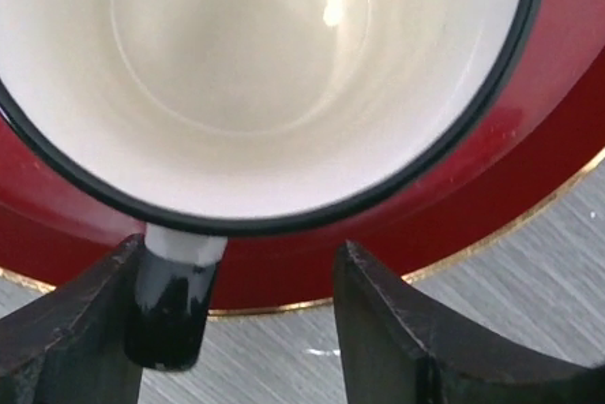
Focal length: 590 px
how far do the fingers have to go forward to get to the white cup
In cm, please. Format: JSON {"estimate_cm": 5.8}
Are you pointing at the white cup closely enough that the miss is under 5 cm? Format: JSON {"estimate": true}
